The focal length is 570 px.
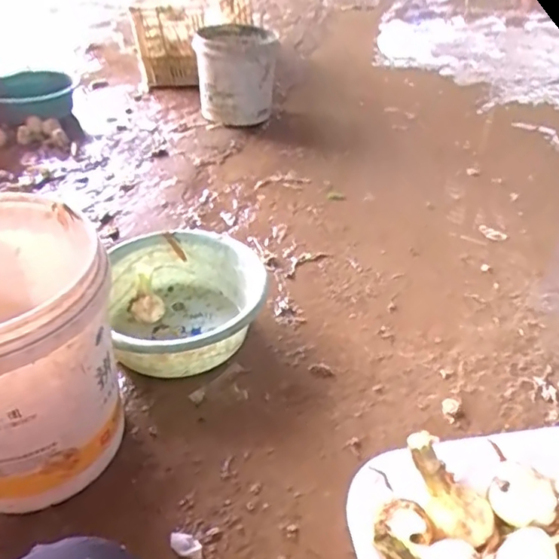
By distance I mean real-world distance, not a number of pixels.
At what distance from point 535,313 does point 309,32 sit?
2001 millimetres

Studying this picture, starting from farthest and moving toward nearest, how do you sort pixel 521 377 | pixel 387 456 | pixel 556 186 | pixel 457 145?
pixel 457 145
pixel 556 186
pixel 521 377
pixel 387 456

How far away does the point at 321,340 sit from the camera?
1.101 meters

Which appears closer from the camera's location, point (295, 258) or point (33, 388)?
point (33, 388)

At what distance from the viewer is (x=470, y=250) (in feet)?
4.431

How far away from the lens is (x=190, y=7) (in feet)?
6.820

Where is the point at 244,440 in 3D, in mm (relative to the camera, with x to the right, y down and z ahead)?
(-57, 260, 920)

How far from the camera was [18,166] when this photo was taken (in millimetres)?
1785

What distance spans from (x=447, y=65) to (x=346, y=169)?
0.938 m

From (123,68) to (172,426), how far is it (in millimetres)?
1853

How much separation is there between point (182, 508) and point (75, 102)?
1666mm

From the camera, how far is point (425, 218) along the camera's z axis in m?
1.436

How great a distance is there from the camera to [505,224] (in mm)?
1417

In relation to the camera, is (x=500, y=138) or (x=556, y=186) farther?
(x=500, y=138)

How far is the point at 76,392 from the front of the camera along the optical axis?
730 mm

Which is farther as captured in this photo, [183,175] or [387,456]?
[183,175]

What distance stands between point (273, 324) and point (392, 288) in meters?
0.285

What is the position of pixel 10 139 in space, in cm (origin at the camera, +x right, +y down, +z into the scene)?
(-90.9, -47.2, 192.0)

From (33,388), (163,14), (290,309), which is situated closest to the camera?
(33,388)

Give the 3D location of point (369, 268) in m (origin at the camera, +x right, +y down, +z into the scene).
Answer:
(0.207, -0.025, 1.307)

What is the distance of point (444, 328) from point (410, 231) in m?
0.341

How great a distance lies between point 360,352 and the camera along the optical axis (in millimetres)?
1078

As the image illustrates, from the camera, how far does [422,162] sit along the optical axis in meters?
1.682
